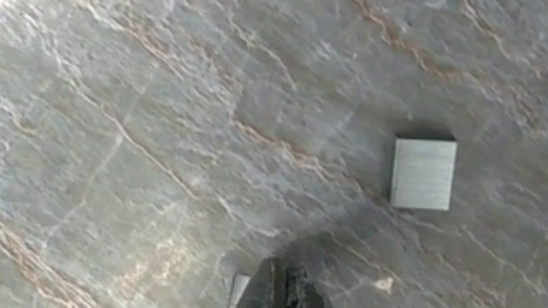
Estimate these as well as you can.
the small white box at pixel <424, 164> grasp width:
1.3 centimeters
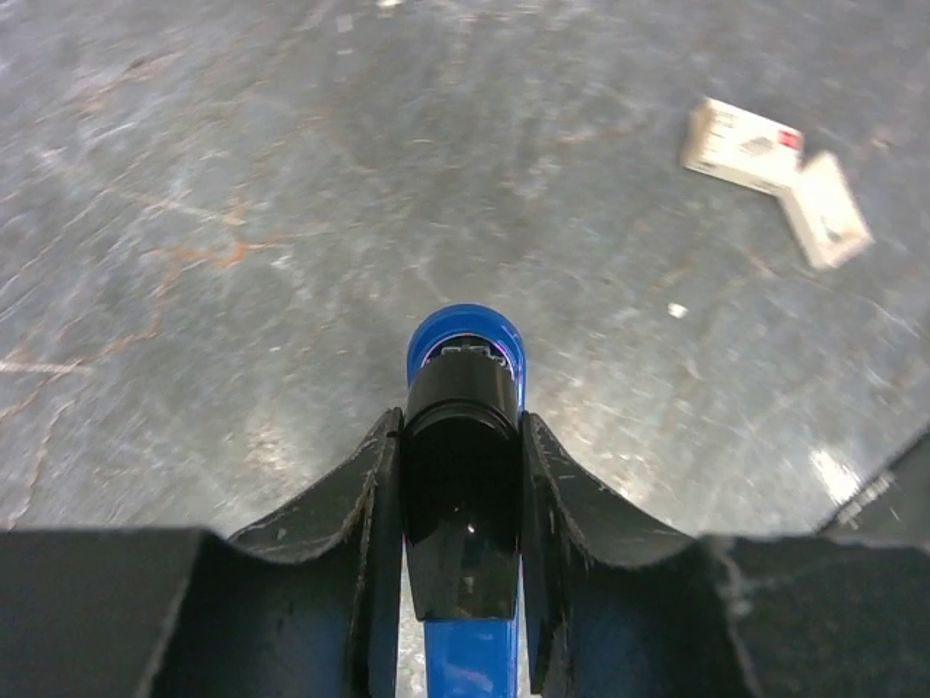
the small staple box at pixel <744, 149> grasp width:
3.3 centimeters
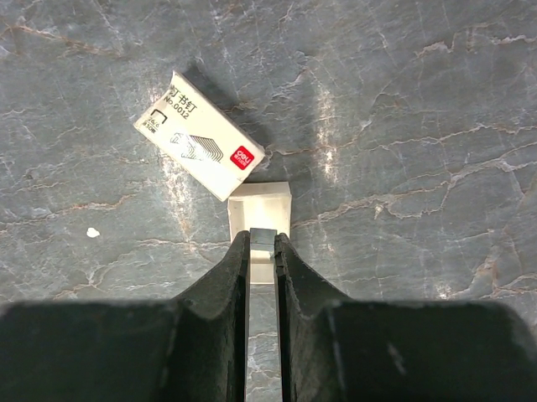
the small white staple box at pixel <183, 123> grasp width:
2.9 centimeters
